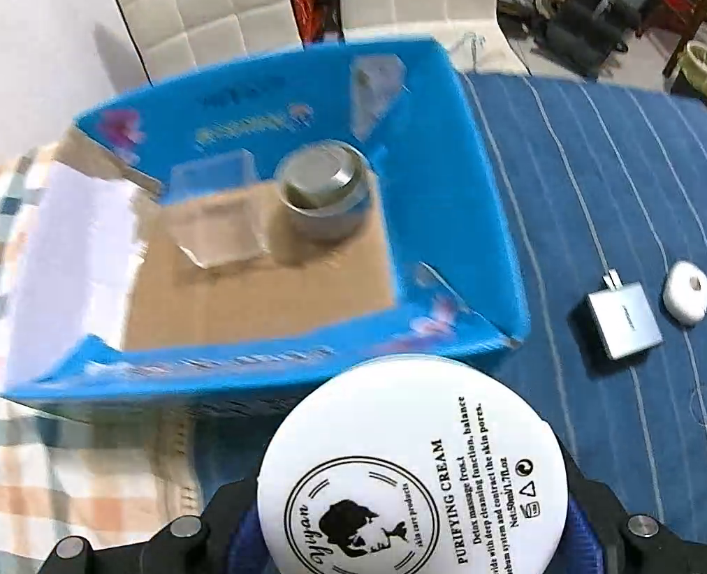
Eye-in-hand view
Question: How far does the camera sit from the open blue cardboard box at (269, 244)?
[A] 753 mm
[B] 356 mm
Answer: [B] 356 mm

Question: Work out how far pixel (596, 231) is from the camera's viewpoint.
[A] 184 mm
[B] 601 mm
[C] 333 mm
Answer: [C] 333 mm

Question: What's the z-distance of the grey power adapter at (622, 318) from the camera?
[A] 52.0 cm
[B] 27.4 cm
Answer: [B] 27.4 cm

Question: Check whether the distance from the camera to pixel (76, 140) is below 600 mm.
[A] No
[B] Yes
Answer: [B] Yes

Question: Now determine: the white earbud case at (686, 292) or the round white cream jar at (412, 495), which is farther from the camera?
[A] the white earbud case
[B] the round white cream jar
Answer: [A] the white earbud case

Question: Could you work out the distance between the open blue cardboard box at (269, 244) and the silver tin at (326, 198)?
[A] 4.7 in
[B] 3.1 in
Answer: [B] 3.1 in

